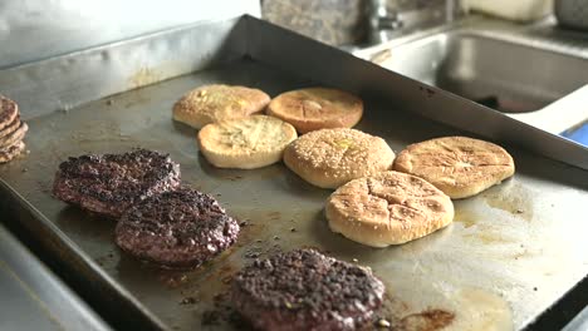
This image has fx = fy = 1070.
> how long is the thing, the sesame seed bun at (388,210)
Approximately 0.106 m
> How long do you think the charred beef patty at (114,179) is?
Approximately 0.109 m
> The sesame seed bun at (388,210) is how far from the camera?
Approximately 0.893 m
